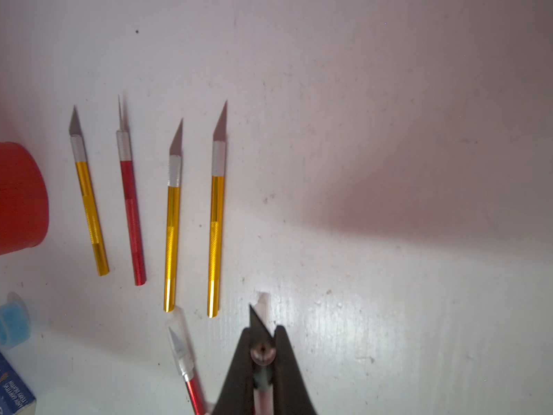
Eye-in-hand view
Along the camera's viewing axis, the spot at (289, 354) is 7.7 centimetres out.
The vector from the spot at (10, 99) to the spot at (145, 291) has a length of 22.9 centimetres.
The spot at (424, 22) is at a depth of 10.7 centimetres.
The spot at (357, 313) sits 13.7 centimetres from the camera.
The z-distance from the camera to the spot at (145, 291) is 19.6 centimetres.
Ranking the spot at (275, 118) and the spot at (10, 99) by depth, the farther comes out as the spot at (10, 99).
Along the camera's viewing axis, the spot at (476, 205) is 11.1 centimetres out.
